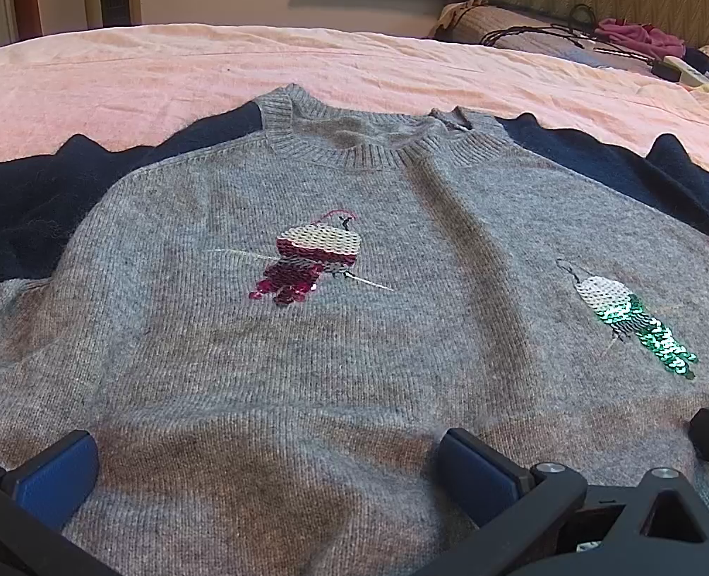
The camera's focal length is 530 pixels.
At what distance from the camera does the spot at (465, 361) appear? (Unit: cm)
17.2 cm
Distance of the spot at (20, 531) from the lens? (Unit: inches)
2.5 in
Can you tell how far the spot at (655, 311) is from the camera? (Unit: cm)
21.3 cm
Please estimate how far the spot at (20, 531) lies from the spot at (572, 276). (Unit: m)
0.222 m
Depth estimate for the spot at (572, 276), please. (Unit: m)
0.223 m
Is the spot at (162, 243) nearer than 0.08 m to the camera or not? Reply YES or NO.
NO
